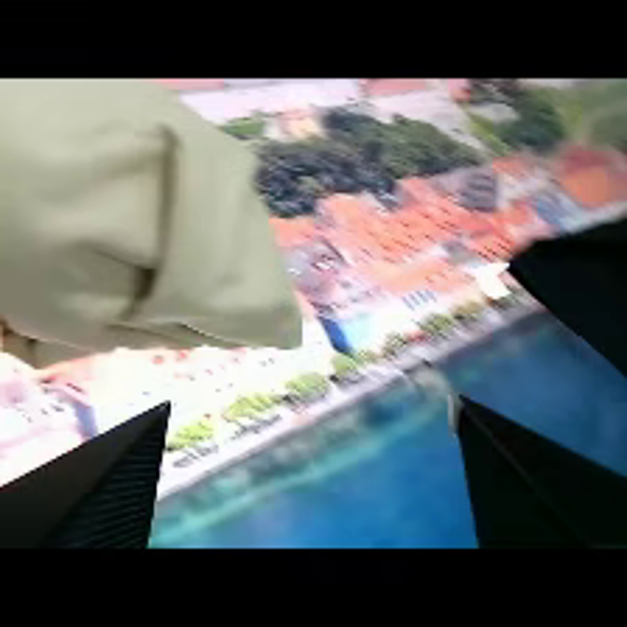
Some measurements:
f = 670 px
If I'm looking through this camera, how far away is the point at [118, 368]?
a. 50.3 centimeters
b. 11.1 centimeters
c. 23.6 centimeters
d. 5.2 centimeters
a. 50.3 centimeters

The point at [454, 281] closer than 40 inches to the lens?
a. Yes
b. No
a. Yes

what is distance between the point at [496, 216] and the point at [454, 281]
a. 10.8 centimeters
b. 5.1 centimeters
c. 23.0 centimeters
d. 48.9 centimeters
a. 10.8 centimeters

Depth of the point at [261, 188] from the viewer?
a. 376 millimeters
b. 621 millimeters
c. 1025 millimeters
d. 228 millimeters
b. 621 millimeters

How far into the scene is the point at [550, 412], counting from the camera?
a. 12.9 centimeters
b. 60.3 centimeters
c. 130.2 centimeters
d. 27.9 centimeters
b. 60.3 centimeters

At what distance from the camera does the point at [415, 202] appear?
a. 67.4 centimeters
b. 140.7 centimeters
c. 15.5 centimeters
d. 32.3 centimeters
a. 67.4 centimeters

